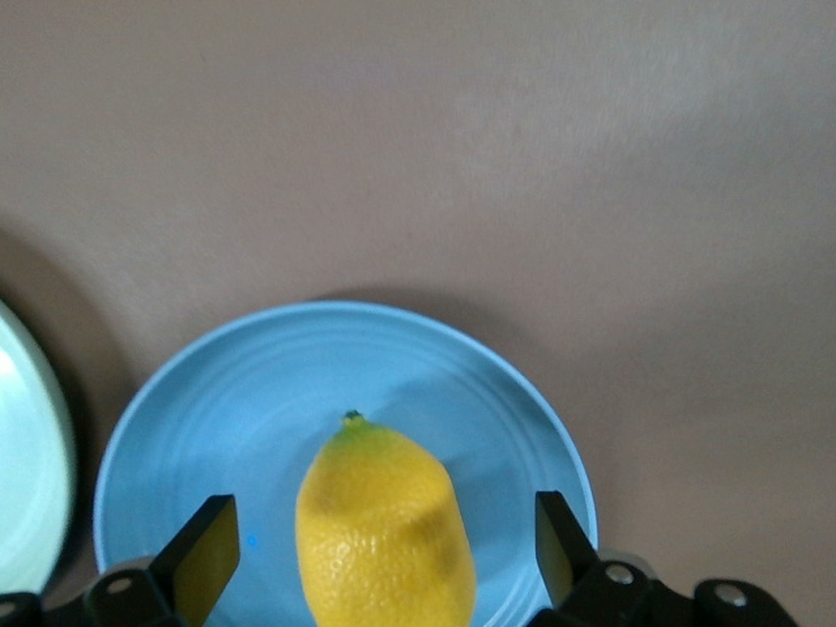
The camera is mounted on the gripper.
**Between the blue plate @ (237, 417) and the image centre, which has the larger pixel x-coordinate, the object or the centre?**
The centre

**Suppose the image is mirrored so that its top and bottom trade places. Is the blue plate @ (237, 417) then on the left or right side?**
Left

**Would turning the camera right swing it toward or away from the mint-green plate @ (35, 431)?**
Away from

